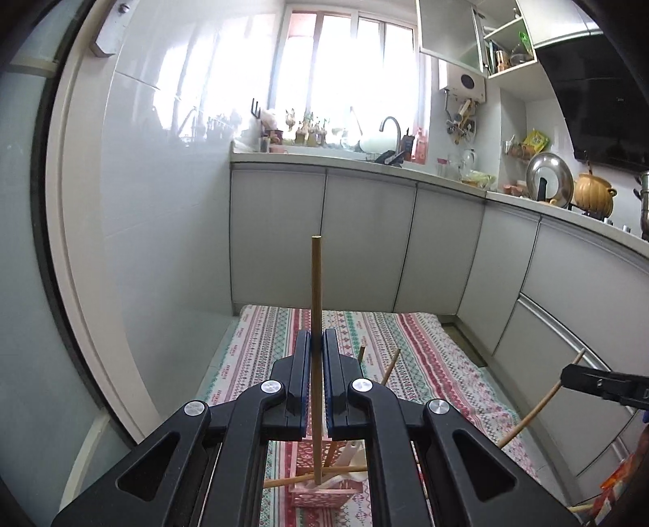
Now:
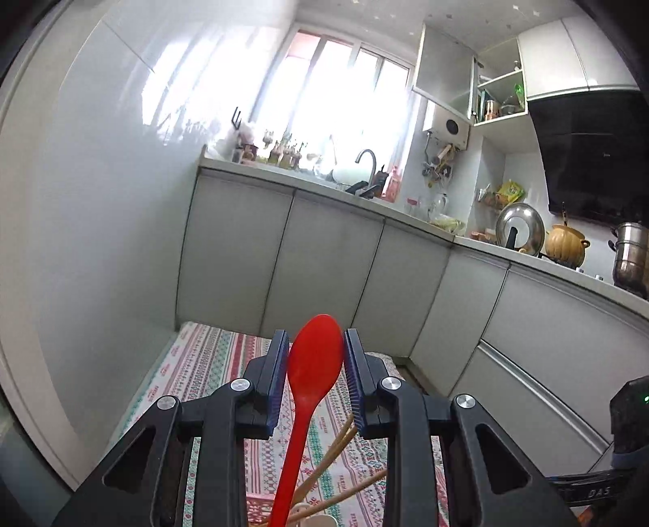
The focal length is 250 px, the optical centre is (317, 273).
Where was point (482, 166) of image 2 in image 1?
[503, 117]
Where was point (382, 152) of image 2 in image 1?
[403, 118]
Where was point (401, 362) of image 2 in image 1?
[449, 320]
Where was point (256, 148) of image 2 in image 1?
[281, 132]
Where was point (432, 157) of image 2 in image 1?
[453, 114]
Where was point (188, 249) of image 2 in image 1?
[235, 238]
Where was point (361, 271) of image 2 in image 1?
[401, 236]
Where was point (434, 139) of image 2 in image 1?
[453, 96]
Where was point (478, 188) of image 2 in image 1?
[503, 140]
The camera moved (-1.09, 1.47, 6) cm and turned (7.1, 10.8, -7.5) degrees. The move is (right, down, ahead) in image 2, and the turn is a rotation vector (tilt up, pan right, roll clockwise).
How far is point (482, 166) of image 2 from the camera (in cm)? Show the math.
In image 1: (503, 117)
Lens distortion: too large to triangulate
Depth ≈ 129.4 cm
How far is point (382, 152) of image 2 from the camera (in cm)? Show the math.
In image 1: (403, 118)
Lens distortion: too large to triangulate
Depth ≈ 161.4 cm
